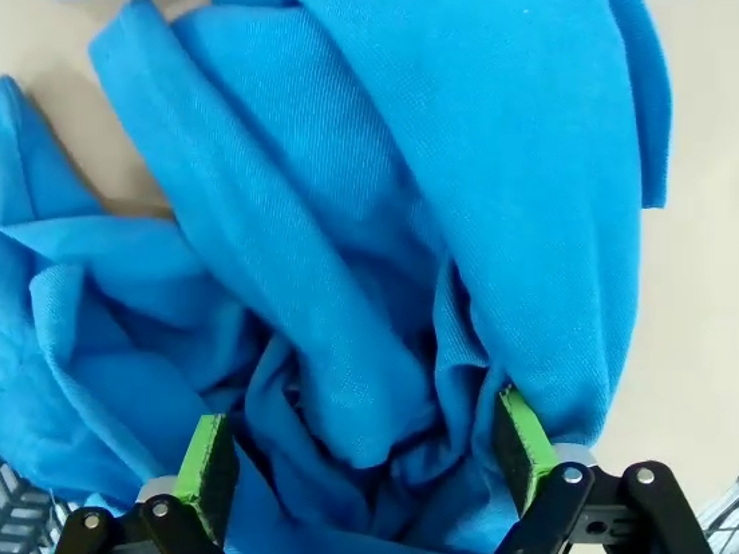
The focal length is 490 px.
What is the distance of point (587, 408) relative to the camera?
11.9 centimetres

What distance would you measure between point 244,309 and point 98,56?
9.6 centimetres

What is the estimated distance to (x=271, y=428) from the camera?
0.15 metres

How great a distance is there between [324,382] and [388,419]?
2.3 cm

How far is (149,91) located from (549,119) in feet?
0.34

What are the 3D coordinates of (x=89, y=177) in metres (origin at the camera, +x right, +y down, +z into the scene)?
(-0.111, -0.039, 0.167)

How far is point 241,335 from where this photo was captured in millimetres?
166

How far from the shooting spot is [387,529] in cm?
17.1

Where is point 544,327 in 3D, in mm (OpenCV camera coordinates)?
(42, 12, 112)

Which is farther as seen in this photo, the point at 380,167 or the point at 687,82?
the point at 687,82

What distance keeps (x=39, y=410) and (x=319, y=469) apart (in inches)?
4.52

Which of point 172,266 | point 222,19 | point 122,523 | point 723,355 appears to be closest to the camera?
point 122,523

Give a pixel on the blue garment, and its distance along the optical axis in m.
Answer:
(387,210), 0.134 m

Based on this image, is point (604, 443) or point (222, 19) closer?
point (222, 19)

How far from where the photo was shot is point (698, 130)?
17.1 cm

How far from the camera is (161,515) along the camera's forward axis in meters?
0.09

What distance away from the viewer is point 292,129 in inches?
4.68

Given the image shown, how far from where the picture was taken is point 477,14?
9.5 cm
